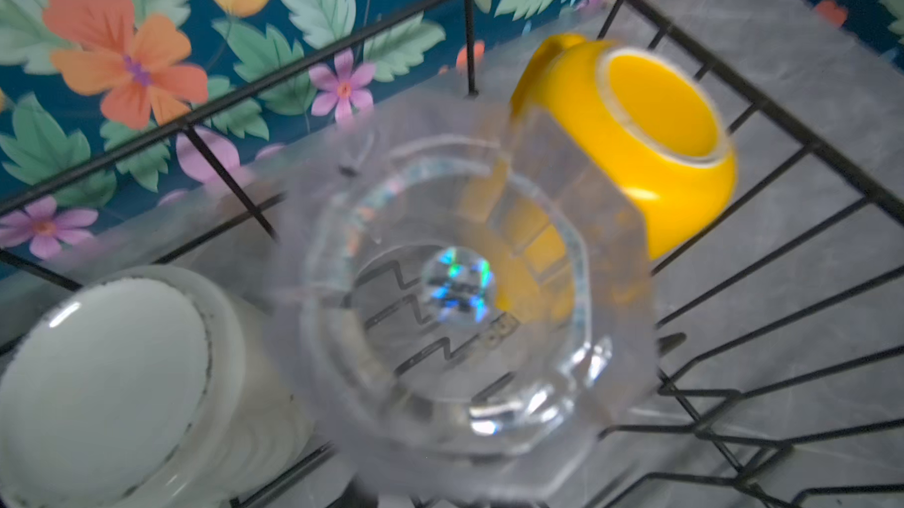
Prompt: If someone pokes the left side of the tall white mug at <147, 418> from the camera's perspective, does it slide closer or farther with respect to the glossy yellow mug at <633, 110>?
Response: closer

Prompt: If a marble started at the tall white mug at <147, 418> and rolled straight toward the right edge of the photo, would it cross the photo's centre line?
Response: yes

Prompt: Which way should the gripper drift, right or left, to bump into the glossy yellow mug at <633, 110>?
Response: right

